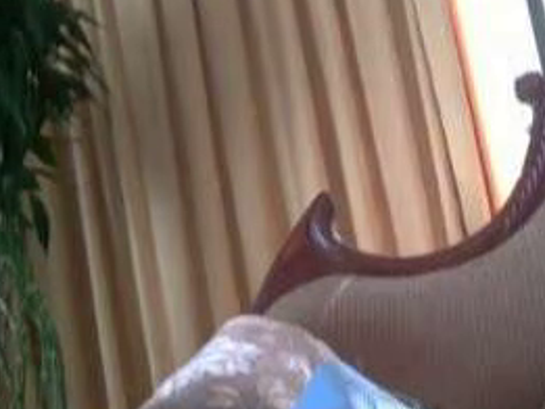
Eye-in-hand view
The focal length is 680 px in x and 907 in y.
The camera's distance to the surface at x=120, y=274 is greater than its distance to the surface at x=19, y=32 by 0.62 metres.
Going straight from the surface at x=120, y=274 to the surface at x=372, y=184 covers 1.02 metres.
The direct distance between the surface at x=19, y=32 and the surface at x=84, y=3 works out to 0.70 metres.
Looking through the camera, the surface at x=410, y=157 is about 2.34 metres away.
